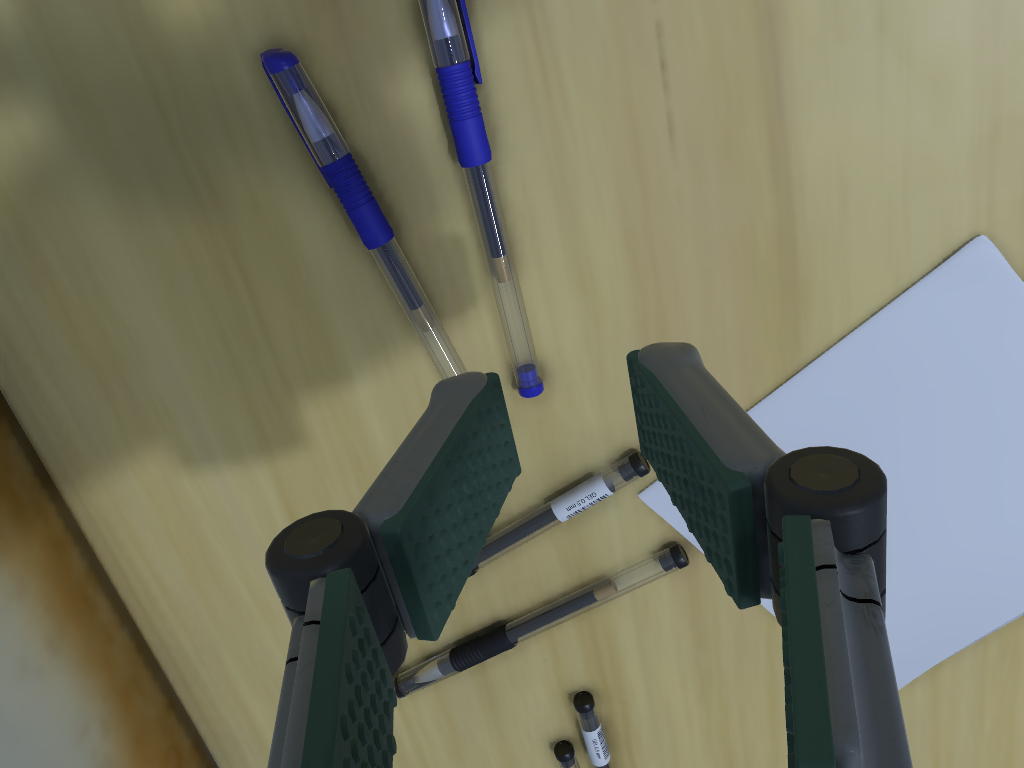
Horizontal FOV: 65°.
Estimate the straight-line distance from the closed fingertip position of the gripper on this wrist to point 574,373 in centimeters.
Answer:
13.8

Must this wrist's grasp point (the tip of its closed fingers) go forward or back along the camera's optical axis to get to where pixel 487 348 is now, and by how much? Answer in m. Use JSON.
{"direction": "forward", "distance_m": 0.134}

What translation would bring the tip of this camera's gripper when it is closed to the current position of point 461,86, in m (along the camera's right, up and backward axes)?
(-0.027, 0.099, -0.082)

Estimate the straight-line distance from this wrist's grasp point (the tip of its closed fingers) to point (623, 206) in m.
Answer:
0.129

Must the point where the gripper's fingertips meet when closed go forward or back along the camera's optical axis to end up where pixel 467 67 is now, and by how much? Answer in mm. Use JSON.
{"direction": "forward", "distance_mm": 82}

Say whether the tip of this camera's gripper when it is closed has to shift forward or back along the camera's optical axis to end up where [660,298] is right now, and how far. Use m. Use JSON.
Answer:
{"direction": "forward", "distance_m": 0.121}

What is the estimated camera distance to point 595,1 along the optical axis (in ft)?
0.775

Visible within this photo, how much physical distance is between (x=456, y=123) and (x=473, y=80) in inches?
0.55

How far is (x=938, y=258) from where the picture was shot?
0.265 meters

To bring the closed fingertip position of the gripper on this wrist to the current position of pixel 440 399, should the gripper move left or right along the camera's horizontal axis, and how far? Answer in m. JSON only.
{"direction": "left", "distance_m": 0.026}

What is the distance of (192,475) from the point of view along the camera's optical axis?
1.074ft

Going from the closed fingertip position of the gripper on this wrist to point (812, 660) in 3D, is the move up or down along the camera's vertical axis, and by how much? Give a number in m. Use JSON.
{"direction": "down", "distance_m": 0.019}

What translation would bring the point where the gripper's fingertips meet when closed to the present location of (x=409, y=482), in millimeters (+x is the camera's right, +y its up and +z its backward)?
(-28, -6, 27)

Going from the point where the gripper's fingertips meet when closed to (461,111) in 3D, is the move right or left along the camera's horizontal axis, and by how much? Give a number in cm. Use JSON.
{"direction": "left", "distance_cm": 2.7}

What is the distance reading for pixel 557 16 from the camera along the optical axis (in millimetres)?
239

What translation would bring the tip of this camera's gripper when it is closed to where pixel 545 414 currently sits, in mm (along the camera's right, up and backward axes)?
(1, -1, -145)

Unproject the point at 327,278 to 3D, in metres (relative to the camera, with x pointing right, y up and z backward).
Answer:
(-0.065, 0.037, -0.283)

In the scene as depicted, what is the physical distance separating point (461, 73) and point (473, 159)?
0.083ft

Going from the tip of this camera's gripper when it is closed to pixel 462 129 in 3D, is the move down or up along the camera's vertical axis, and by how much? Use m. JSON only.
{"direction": "up", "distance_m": 0.088}
